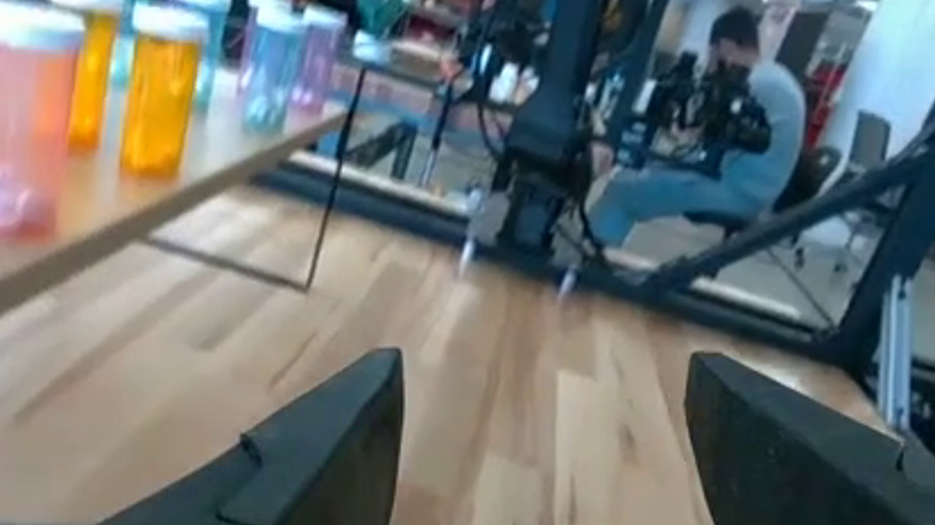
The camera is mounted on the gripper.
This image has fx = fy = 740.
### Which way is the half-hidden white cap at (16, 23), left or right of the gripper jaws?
Left

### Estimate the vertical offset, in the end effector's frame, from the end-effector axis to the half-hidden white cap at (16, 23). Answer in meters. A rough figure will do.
Up by 0.05 m

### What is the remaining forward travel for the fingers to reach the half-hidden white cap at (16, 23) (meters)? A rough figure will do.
About 0.10 m

